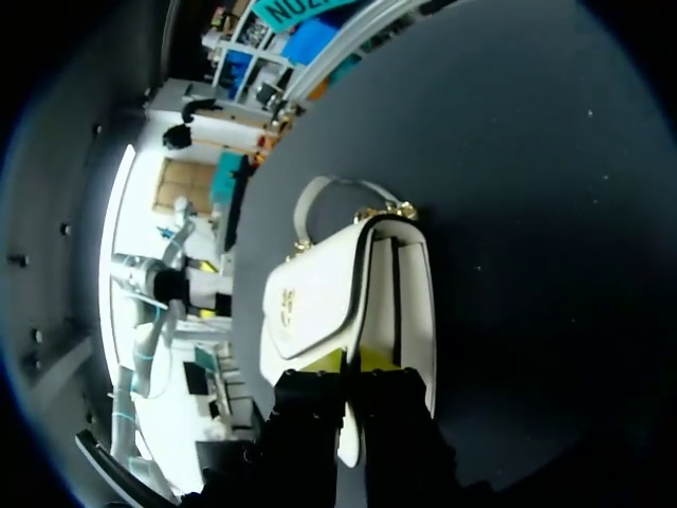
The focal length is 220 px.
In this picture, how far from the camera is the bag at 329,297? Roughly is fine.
~12 cm
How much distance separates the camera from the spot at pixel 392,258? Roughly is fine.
~13 cm
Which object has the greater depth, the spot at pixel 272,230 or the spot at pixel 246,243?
the spot at pixel 246,243
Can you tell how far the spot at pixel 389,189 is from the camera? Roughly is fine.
~18 cm
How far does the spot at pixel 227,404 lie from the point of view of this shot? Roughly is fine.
~140 cm
